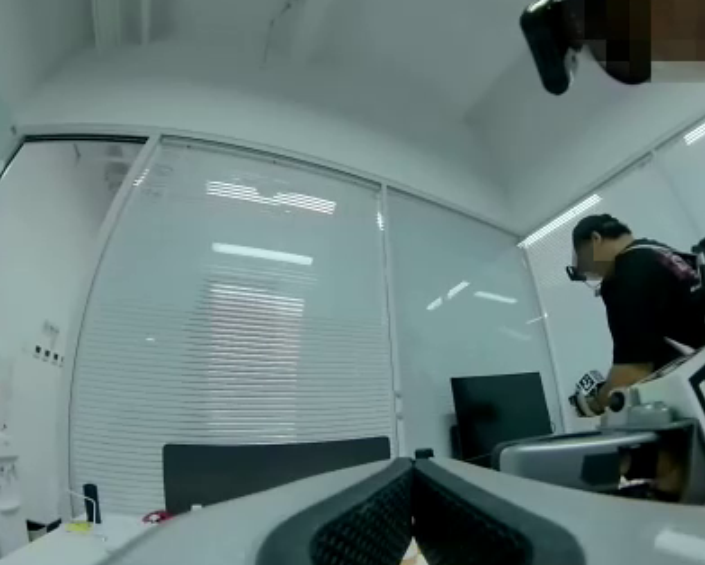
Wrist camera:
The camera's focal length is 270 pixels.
What distance is there between the spot at pixel <297, 450> and the spot at pixel <414, 224> in metres? Use a full sentence.
The distance separating the spot at pixel <297, 450> and the spot at pixel <414, 224> is roughly 1.31 m.
What distance is there between the spot at pixel <610, 152> and the spot at pixel <567, 263> in metres? Use a full sentence.
The distance separating the spot at pixel <610, 152> and the spot at pixel <567, 263> is roughly 0.87 m.
What distance is there between the spot at pixel <560, 198> and the spot at pixel <455, 403> in metres? Use a full sentence.
The distance separating the spot at pixel <560, 198> and the spot at pixel <455, 403> is roughly 1.73 m.
Answer this for the image: the spot at pixel <297, 450> closer to the camera than the spot at pixel <455, 403>? Answer yes or no.
Yes.
The spot at pixel <414, 224> or the spot at pixel <281, 400>: which one is farther away from the camera? Use a full sentence.
When the spot at pixel <414, 224> and the spot at pixel <281, 400> are compared by camera distance, the farther is the spot at pixel <414, 224>.
Along the viewing direction, how far away is the spot at pixel <567, 263> in metres? Use a full sentence.
The distance from the camera to the spot at pixel <567, 263> comes out to 1.54 m.
